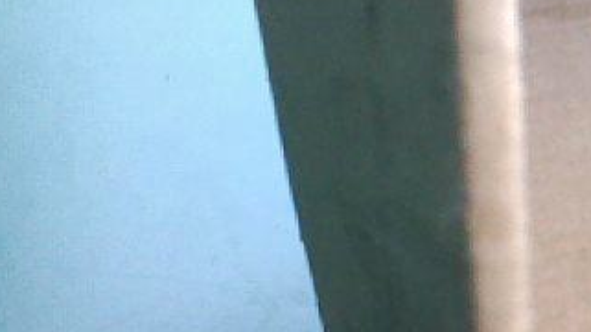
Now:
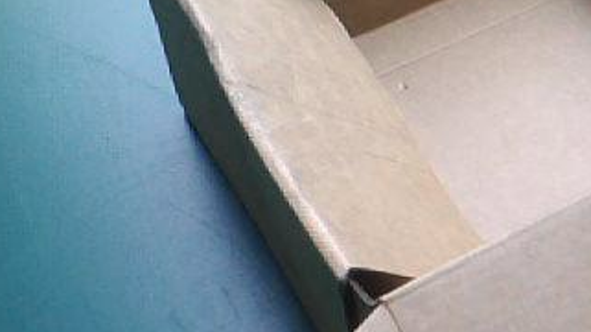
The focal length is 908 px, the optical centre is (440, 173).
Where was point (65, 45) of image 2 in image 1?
out of view
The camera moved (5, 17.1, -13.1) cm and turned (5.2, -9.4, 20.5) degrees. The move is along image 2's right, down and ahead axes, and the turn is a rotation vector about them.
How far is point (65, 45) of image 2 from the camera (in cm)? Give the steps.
In image 1: out of view, so can't triangulate
Depth by eye ~ 44.1 cm
